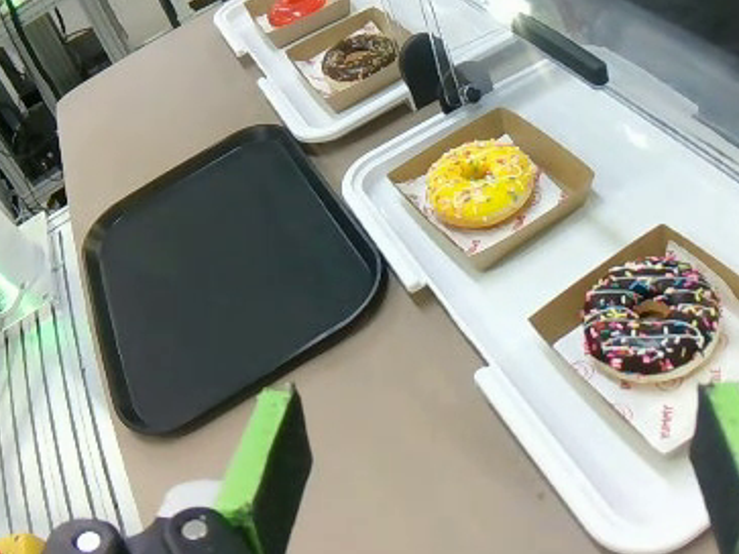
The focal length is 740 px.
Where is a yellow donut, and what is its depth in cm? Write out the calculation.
Pixel: (481, 180)
Edge pixels: (426, 184), (534, 184)
Apparent size = 534 − 426 = 108 px
Real size ≈ 8.9 cm
Depth = focal length × real size / apparent size = 740 × 8.9 / 108 = 61.0 cm
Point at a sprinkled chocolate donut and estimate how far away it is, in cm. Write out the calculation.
Pixel: (654, 310)
Edge pixels: (583, 318), (719, 318)
Apparent size = 719 − 583 = 136 px
Real size ≈ 8.8 cm
Depth = focal length × real size / apparent size = 740 × 8.8 / 136 = 47.9 cm
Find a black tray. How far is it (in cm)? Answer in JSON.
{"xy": [233, 261], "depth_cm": 65.4}
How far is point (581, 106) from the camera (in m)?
0.696
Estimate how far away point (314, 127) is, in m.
0.771
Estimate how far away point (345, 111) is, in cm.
78.2
